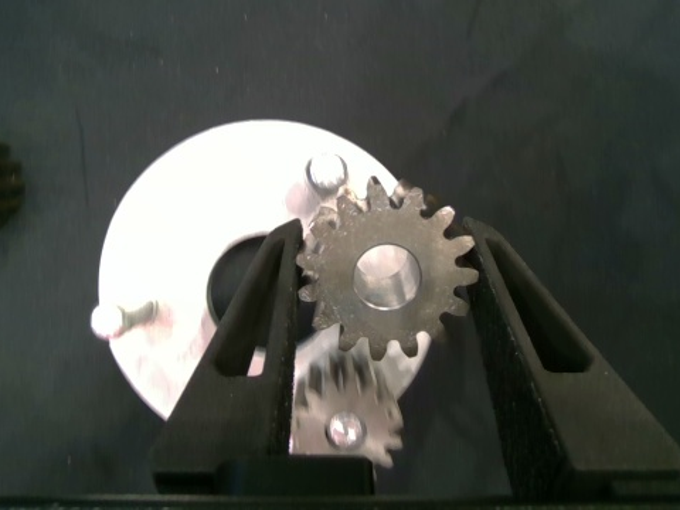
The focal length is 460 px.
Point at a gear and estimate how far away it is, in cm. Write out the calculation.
Position in the image: (374, 235)
Edges: (313, 324), (452, 217)
Span in the image = sqrt((452 - 313)^2 + (324 - 217)^2) = 175 px
Real span ≈ 3.9 cm
Depth = focal length * real span / span in the image = 460 * 3.9 / 175 = 10.3 cm
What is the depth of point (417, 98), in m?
0.188
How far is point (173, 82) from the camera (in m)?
0.186
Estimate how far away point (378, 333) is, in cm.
10.7
